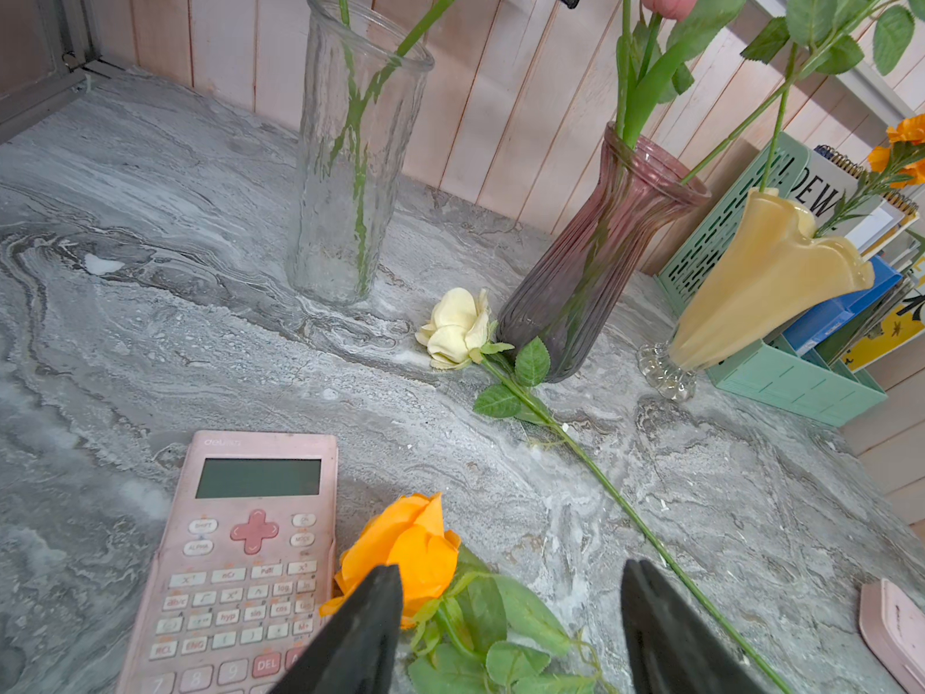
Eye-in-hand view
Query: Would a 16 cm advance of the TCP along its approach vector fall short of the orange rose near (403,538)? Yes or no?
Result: no
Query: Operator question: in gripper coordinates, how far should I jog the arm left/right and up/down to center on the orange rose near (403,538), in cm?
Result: The gripper should go 5.4 cm to the left and 7.6 cm down.
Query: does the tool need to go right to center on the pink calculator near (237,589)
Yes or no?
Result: no
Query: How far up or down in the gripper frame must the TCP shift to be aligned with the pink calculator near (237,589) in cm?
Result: That's 9.2 cm down, gripper frame.
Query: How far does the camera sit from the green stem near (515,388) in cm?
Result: Looks like 36.4 cm.
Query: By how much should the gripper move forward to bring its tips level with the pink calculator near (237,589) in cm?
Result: Looks like 5.8 cm.
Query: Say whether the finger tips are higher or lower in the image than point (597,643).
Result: In the image, the finger tips appear higher than point (597,643).
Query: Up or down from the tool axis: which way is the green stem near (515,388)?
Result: To aim directly at the green stem near (515,388), the end effector must shift, in its own frame, down.
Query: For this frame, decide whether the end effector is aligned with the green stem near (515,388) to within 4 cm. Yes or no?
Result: no
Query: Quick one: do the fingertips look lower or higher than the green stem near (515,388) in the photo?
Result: In the photo, the fingertips appear lower than the green stem near (515,388).
